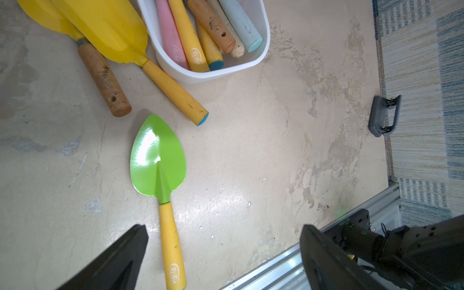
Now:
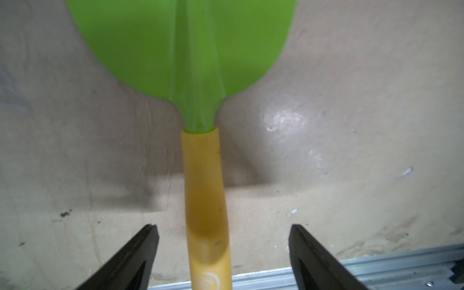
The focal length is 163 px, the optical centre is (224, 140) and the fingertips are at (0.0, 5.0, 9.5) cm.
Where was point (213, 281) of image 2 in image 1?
[176, 268]
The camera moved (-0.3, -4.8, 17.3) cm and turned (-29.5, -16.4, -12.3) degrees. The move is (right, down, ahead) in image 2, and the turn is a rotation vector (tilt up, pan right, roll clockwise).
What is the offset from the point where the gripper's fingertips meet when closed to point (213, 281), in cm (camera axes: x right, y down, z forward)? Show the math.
In image 1: (176, 268)
Lens distortion: small
With the camera's turn undone = (176, 268) rotated by (29.5, 16.4, 12.3) degrees = (217, 157)
Parallax in y = 157 − 281 = -124 px
Pixels from centre = 157 − 140 = 17 px
Depth = (focal length × move down − pixels from centre × move ahead) ÷ parallax = (163 × (-4.8) − 17 × 17.3) ÷ (-124) = (-782.4 − 294.1) ÷ (-124) = -1076.5 ÷ (-124) = 8.7 cm
Right of the camera ≈ -0.6 cm
Down from the camera ≈ 7.1 cm
From the fingertips = (right, down, depth) − fingertips = (-0.6, 7.1, 8.7) − (0.0, 5.0, 9.5) = (-0.6, 2.1, -0.8) cm
Between the fingers? maybe
